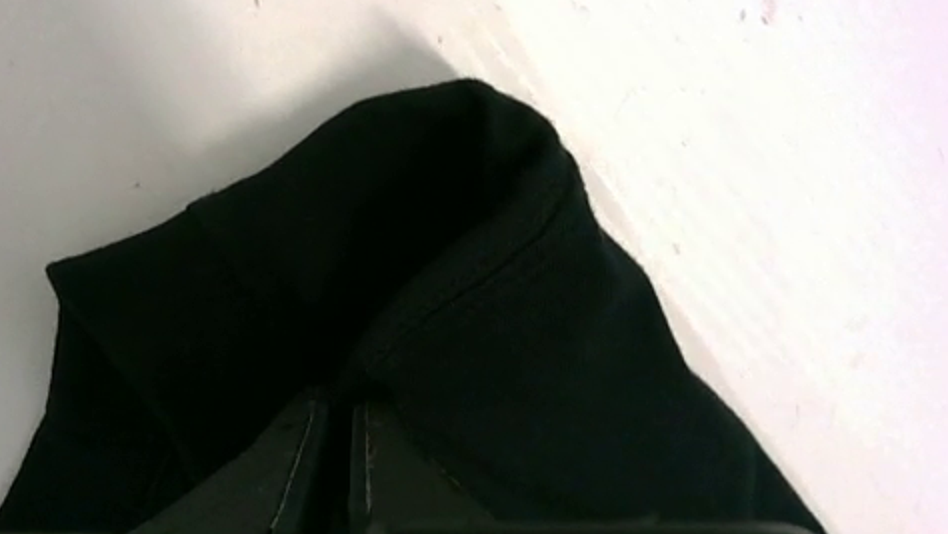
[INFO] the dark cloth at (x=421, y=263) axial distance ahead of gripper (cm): 1.7
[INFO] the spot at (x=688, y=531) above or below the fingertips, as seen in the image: below
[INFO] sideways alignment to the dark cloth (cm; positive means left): -1.5
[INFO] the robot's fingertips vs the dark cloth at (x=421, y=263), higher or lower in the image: lower
